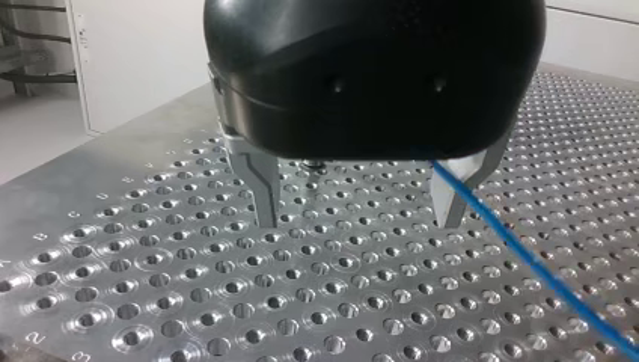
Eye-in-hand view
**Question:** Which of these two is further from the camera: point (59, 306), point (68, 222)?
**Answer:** point (68, 222)

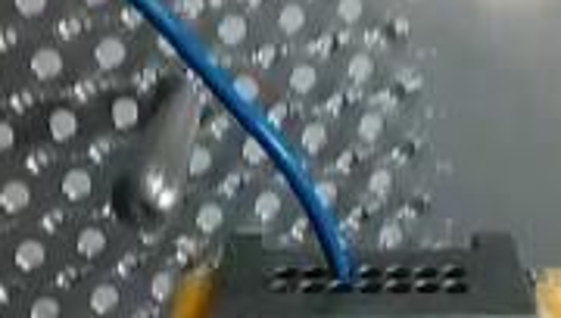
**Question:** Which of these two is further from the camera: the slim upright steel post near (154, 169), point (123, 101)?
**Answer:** point (123, 101)

